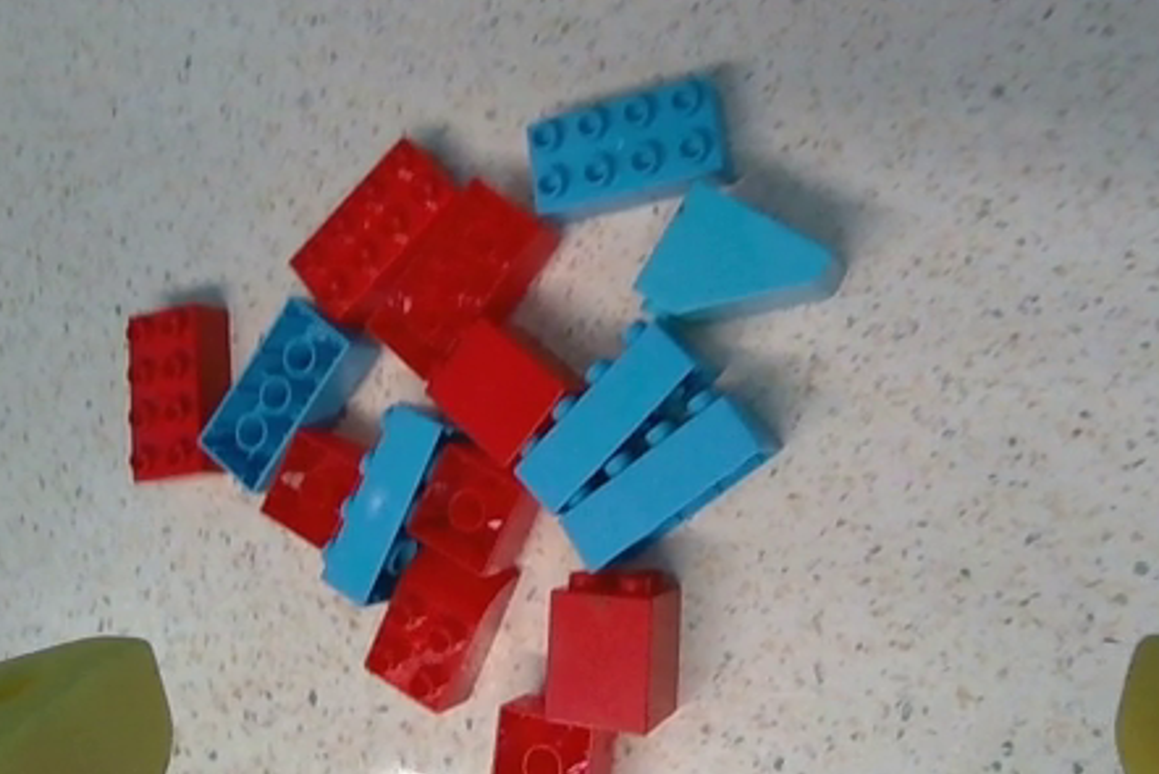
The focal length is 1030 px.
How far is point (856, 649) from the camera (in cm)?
30.3
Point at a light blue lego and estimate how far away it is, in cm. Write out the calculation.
Pixel: (368, 557)
Edge pixels: (348, 596), (428, 416)
Span in pixels = √((428 - 348)² + (596 - 416)²) = 197 px
Real span ≈ 6.3 cm
Depth = focal length · real span / span in pixels = 1030 · 6.3 / 197 = 32.9 cm
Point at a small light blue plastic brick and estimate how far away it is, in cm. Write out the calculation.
Pixel: (302, 373)
Edge pixels: (235, 476), (334, 328)
Span in pixels = √((334 - 235)² + (476 - 328)²) = 178 px
Real span ≈ 6.3 cm
Depth = focal length · real span / span in pixels = 1030 · 6.3 / 178 = 36.5 cm
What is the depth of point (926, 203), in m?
0.315
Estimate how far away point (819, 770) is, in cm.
30.1
